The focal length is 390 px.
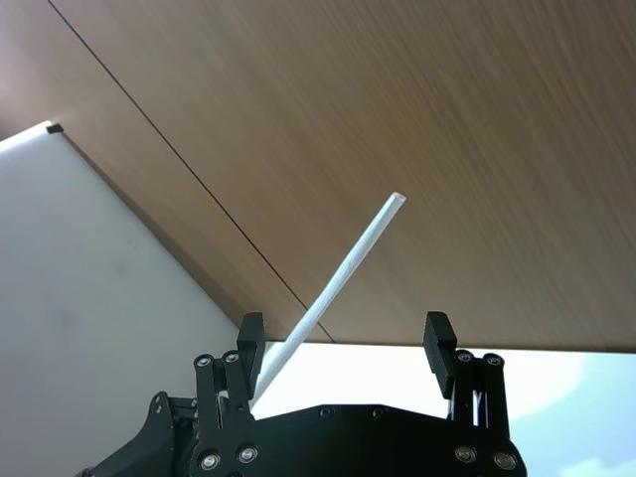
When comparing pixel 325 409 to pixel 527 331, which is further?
pixel 527 331

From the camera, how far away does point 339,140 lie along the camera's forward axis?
0.418m

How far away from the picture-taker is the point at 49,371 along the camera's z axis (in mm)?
759

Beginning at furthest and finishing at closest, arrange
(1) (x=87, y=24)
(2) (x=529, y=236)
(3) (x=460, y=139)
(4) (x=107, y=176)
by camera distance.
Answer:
(4) (x=107, y=176)
(1) (x=87, y=24)
(2) (x=529, y=236)
(3) (x=460, y=139)

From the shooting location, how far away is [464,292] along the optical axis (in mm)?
460

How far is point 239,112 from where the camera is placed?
47.8cm

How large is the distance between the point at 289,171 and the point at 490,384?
397 millimetres

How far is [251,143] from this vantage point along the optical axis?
0.503 m

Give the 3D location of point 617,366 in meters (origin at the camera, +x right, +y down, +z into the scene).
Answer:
(0.289, 0.124, 0.375)

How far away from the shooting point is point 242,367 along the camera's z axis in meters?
0.148

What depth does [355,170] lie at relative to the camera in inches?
17.03

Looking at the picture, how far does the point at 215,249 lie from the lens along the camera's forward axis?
78.2cm

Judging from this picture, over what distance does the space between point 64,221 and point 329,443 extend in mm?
887

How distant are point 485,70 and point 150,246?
82.4cm

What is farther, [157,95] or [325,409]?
[157,95]

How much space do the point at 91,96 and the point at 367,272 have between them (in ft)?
1.827

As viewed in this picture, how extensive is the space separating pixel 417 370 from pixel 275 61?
0.434 metres

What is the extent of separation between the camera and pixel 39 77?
0.733 m

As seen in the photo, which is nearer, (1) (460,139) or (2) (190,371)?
(1) (460,139)

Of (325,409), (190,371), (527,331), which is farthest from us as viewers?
(190,371)

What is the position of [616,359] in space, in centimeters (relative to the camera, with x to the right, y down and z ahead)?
(29.3, 11.9, 38.1)

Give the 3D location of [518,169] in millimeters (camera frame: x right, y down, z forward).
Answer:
(167, -59, 327)

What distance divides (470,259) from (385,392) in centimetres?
24.4
